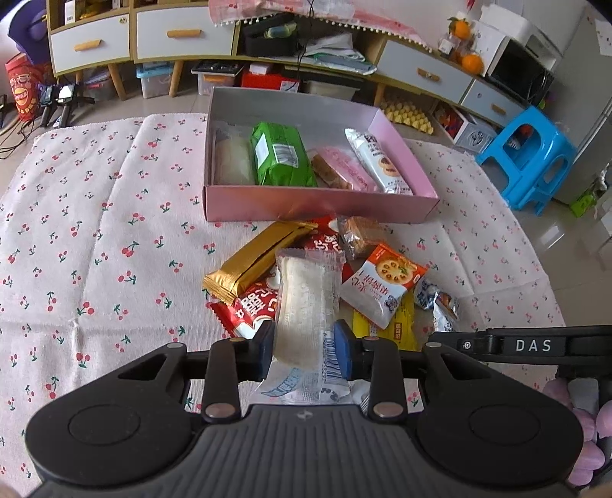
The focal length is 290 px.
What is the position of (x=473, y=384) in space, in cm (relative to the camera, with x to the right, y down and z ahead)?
(4.8, 3.4, 6.3)

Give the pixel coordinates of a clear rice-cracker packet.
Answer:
(306, 303)

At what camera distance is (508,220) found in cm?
38.1

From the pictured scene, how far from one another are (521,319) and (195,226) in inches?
15.77

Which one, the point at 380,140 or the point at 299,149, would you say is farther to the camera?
the point at 380,140

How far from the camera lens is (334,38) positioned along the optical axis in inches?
33.14

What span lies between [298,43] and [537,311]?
3.621 feet

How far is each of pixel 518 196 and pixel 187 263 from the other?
4.554 ft

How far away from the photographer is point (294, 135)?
27.9 centimetres

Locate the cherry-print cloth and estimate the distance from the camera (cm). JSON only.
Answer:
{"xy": [96, 230], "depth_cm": 22.0}

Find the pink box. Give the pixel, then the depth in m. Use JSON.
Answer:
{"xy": [321, 209], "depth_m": 0.268}

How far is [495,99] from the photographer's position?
996 mm

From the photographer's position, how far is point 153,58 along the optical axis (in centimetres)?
73.6

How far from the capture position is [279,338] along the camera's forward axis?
14.1 centimetres

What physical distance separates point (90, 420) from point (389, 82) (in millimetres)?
1274

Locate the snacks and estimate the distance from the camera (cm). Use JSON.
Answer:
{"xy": [318, 268], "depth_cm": 16.2}

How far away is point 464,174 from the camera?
0.425m

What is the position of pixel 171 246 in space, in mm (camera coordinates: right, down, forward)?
(-115, -12, 231)

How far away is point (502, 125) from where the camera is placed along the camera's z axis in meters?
1.133

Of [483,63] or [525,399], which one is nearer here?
[525,399]

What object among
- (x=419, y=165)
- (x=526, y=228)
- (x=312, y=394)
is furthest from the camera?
(x=526, y=228)
